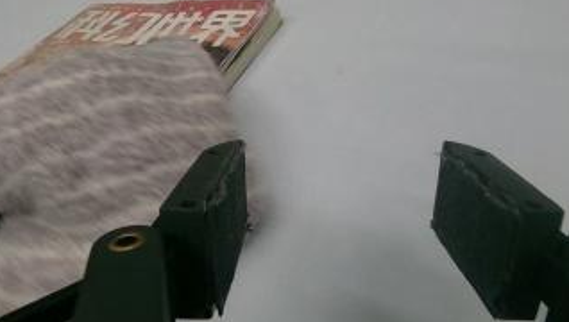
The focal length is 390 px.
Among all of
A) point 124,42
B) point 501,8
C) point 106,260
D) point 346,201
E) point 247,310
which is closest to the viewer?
point 106,260

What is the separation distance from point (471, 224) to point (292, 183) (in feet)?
0.317

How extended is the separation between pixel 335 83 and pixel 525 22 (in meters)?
0.117

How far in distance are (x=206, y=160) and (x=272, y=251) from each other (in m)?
0.069

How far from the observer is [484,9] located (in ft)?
0.755

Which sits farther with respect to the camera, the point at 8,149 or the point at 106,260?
the point at 8,149

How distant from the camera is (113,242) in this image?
70 millimetres

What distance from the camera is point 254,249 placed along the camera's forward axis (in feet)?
0.505

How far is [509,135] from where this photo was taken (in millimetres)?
164

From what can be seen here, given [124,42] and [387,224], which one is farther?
[124,42]

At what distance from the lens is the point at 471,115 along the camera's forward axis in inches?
6.92

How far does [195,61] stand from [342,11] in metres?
0.122

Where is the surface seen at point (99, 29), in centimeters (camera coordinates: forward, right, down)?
(30.0, -13.8, -9.9)

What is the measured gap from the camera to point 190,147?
167 mm

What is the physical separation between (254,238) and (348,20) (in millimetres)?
165

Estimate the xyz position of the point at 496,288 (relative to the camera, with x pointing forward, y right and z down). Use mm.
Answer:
(73, 42, 25)

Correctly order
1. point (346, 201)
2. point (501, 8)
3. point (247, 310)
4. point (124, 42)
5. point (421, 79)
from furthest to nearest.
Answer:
point (124, 42)
point (501, 8)
point (421, 79)
point (346, 201)
point (247, 310)

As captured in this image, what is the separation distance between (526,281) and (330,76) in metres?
0.164

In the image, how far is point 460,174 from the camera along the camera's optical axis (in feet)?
0.283

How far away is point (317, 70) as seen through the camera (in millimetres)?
222

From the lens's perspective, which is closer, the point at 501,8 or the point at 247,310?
the point at 247,310

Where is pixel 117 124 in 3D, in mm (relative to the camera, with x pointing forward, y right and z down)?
(159, -66, -15)

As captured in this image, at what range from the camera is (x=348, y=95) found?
0.203 m
